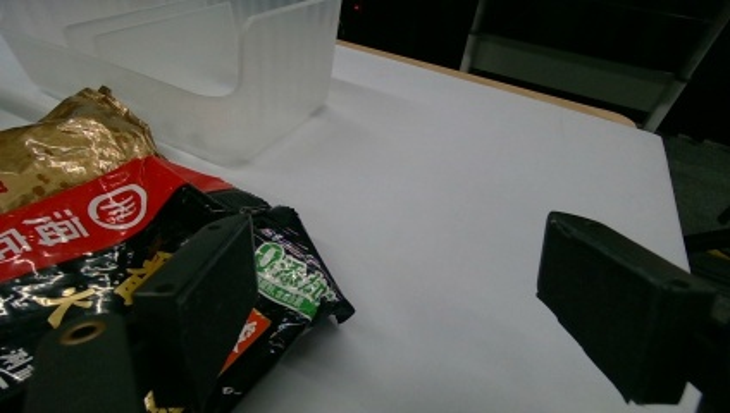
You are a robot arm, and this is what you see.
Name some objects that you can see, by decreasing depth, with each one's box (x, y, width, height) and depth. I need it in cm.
clear plastic bin: [0, 0, 341, 165], 34.3 cm
gold foil bag: [0, 88, 157, 125], 21.0 cm
black red snack bag: [0, 157, 355, 254], 15.3 cm

